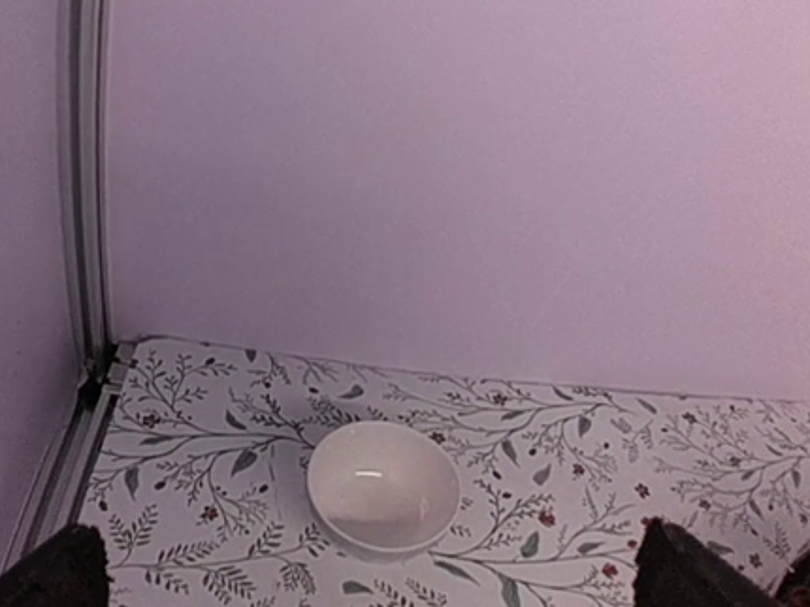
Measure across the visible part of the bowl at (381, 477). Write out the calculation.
True size ≈ 11.3 cm
Edge pixels: (309, 491), (458, 491)
Size in pixels = 458 − 309 = 149 px
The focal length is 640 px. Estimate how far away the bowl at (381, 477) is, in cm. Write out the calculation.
Depth = focal length × true size / size in pixels = 640 × 11.3 / 149 = 48.5 cm
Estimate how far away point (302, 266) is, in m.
0.577
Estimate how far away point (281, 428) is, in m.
0.552
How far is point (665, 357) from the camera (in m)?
0.652
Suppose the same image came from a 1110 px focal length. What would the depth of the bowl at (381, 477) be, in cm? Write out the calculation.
Depth = focal length × true size / size in pixels = 1110 × 11.3 / 149 = 84.2 cm
